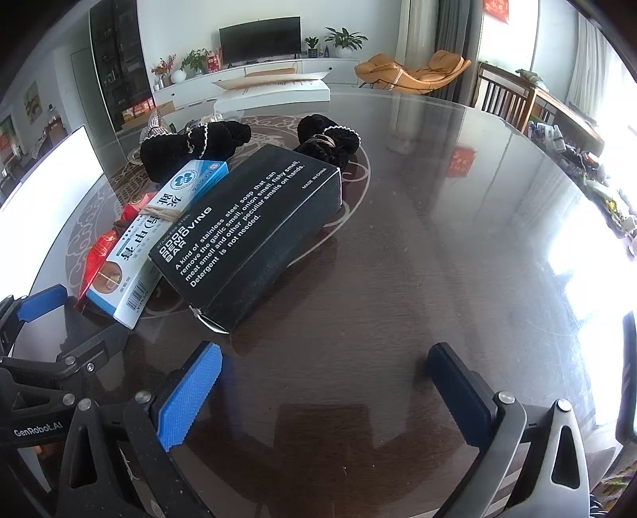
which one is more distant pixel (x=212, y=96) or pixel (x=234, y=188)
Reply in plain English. The more distant is pixel (x=212, y=96).
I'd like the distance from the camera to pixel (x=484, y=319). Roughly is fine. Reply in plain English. It's roughly 12 cm from the lens.
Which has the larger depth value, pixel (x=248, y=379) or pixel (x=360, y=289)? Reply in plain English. Pixel (x=360, y=289) is the farther one.
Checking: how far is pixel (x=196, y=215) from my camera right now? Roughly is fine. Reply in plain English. The camera is 12 cm from pixel (x=196, y=215).
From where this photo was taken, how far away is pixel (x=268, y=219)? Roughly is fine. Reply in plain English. I'd estimate 11 cm.
